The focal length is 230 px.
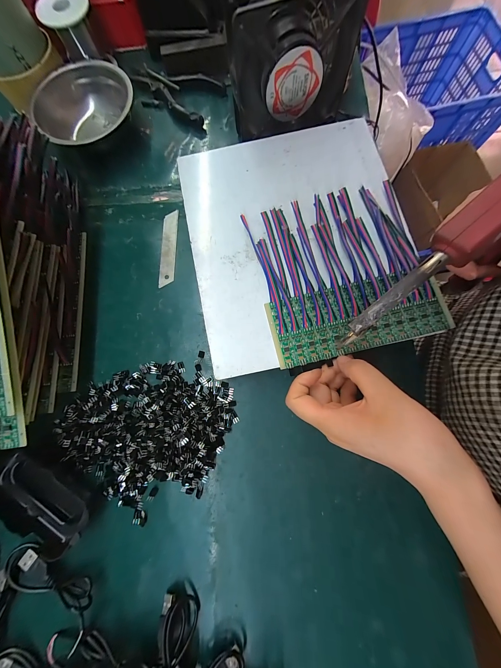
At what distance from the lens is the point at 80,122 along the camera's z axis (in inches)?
12.34

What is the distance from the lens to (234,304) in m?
0.225

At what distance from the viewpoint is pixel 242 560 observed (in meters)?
0.206

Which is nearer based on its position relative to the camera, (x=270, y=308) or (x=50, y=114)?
(x=270, y=308)

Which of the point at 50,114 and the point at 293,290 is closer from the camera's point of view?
the point at 293,290

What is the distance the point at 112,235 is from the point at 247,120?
21.1cm

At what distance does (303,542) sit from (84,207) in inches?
17.69

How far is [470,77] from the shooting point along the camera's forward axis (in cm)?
91.4

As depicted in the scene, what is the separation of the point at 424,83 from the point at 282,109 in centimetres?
136.2

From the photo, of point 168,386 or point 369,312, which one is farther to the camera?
point 168,386

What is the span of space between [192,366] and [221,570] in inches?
7.50

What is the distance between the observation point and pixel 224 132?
30.7cm

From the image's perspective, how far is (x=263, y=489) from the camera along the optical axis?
0.725ft

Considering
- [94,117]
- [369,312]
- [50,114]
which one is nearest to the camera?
[369,312]

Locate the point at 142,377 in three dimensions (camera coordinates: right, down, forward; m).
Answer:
(-0.118, 0.047, 0.247)

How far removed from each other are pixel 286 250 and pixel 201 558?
309 mm

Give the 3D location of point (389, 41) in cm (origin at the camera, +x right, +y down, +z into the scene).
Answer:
(30.4, -64.0, 49.3)

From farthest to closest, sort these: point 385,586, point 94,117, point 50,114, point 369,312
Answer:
1. point 94,117
2. point 50,114
3. point 385,586
4. point 369,312

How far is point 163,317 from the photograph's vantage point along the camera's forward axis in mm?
261

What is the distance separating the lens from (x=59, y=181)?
280 millimetres

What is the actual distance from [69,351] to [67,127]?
0.290 metres

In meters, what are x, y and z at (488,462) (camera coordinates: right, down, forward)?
(0.173, 0.093, 0.164)

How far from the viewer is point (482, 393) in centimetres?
16.1
